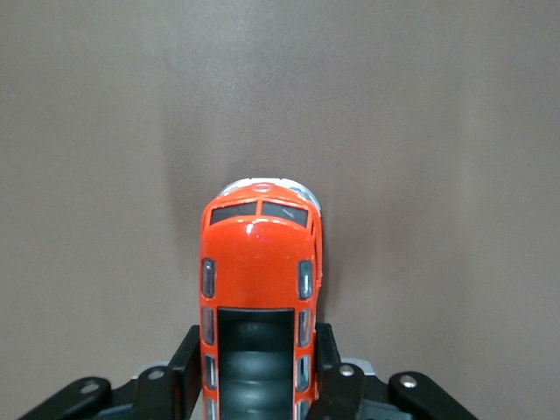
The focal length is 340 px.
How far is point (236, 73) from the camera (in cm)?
15.1
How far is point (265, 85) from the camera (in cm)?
15.2
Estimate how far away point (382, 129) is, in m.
0.154
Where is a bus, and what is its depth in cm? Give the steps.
Position in the image: (261, 229)
Endpoints: (199, 299), (316, 299)
Size in pixels = 316 - 199 = 117 px
Physical size ≈ 3.9 cm
Distance = focal length × physical size / size in pixels = 340 × 3.9 / 117 = 11.3 cm
